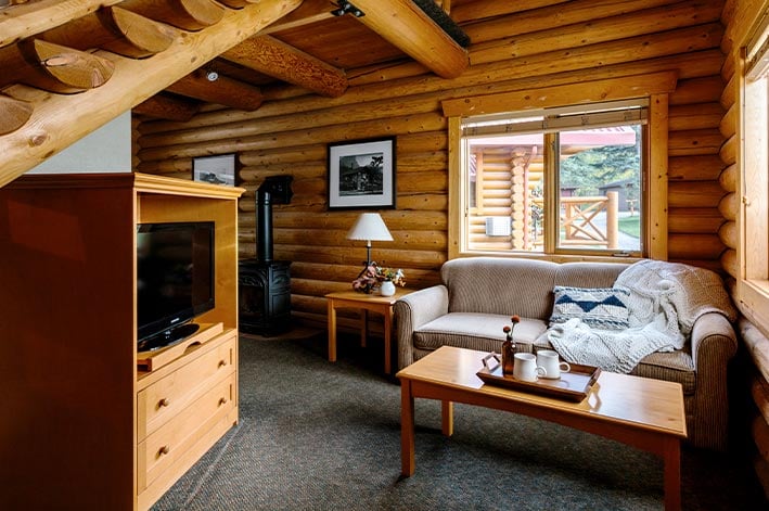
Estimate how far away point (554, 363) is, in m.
2.04
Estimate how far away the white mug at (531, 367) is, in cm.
202.0
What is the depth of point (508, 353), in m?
2.09
